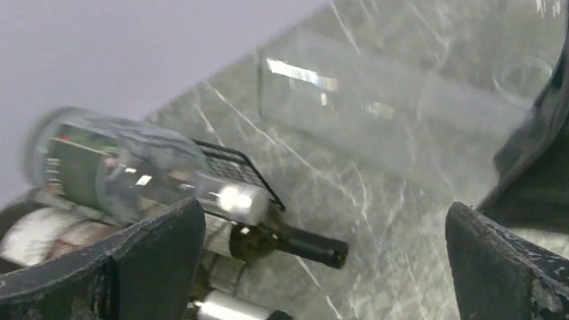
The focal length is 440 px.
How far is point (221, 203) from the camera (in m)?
0.375
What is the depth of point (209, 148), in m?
0.424
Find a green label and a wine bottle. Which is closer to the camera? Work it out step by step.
Green label: at (84, 150), depth ≈ 38.4 cm
Wine bottle: at (242, 242), depth ≈ 46.1 cm
Depths: 38.4 < 46.1
Closer: green label
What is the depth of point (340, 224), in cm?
52.3
